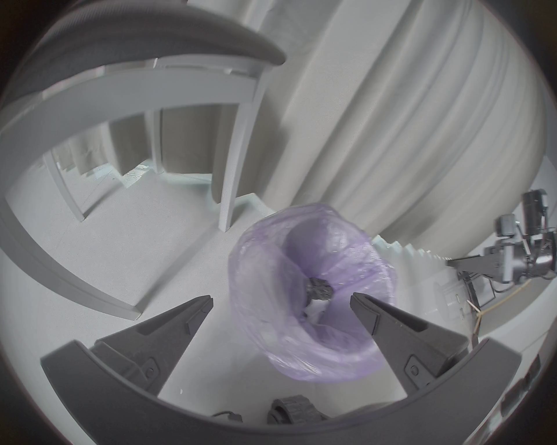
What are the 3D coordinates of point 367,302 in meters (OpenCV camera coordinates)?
(0.052, 0.046, 0.072)

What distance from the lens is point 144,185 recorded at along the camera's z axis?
16.93 inches

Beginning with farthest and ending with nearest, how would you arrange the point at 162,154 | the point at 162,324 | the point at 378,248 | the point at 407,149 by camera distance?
the point at 378,248 → the point at 162,154 → the point at 407,149 → the point at 162,324

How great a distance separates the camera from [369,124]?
0.333 m

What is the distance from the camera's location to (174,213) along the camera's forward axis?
41.4 centimetres

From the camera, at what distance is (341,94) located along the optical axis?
0.844ft

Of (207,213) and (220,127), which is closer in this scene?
(220,127)

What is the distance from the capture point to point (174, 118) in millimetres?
336

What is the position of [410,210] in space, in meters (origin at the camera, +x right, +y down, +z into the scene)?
(0.630, -0.055, 0.564)

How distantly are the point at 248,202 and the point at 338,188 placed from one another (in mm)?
325

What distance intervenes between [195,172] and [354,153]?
544mm

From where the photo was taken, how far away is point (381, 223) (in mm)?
535

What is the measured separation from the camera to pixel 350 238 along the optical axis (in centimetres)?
28.3

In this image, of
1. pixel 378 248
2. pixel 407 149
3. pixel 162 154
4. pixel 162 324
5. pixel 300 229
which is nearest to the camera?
pixel 162 324

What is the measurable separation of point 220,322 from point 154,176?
1.878ft

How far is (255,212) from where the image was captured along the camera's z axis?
0.544 meters

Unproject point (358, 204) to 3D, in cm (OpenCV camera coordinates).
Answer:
(29.1, -6.6, 49.6)

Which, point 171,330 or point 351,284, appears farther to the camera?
point 351,284

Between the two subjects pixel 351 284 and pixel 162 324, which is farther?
pixel 351 284

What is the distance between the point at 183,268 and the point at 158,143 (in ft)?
1.390

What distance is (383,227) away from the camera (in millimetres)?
544

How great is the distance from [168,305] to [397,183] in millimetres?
759

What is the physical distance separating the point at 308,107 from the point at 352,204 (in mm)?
352
